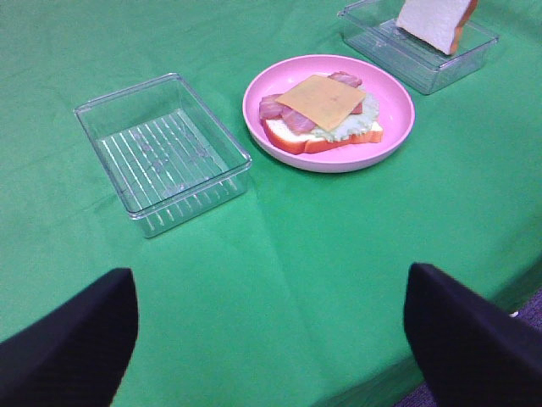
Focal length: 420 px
(1) camera to the point at (318, 303) distance pls
(Unit: cm) Tell me briefly.
Solution: Approximately 38.1 cm.
(2) camera to the point at (76, 231) distance pls
(Unit: cm) Tell me briefly.
Solution: Approximately 43.4 cm.
(3) camera to the point at (117, 263) distance pls
(Unit: cm) Tell me briefly.
Solution: Approximately 40.9 cm.
(4) camera to the point at (449, 358) distance pls
(Unit: cm) Tell me briefly.
Solution: Approximately 9.7 cm.
